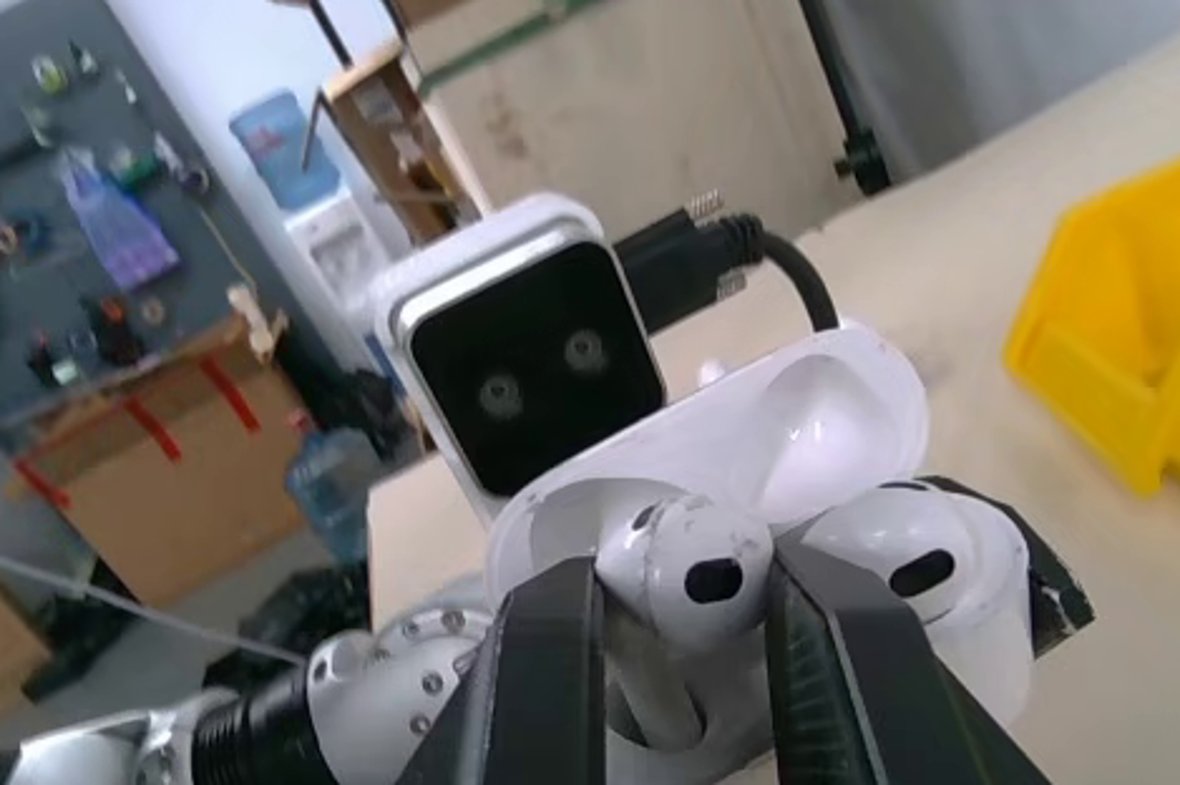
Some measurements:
Operator: What's the range from the camera to the earbud @ (685,564) (mm)? Return JSON.
Robot: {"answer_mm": 93}
Operator: The earbud @ (685,564) width (mm)? Return JSON.
Robot: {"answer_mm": 15}
